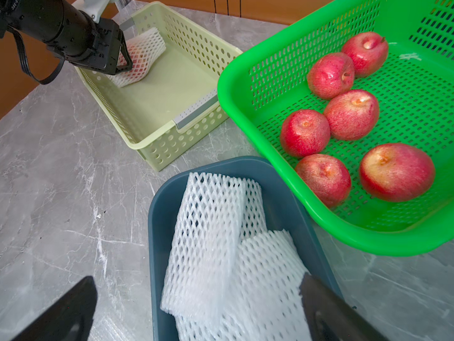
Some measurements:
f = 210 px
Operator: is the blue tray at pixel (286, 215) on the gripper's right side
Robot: Yes.
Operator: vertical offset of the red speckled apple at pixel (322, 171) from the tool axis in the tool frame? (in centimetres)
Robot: 2.4 centimetres down.
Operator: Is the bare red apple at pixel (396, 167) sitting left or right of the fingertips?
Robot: Right.
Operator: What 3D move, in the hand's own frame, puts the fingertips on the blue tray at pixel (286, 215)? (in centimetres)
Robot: 9.9 centimetres to the right, 6.7 centimetres down, 13.3 centimetres forward.
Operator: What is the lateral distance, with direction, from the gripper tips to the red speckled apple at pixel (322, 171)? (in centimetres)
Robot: 13.7 centimetres to the right.
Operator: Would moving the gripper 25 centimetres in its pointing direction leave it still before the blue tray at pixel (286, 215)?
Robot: No.
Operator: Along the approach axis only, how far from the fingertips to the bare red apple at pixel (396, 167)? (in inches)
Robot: 5.3 inches.
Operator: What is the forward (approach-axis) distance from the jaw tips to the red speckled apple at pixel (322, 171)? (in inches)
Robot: 5.9 inches.
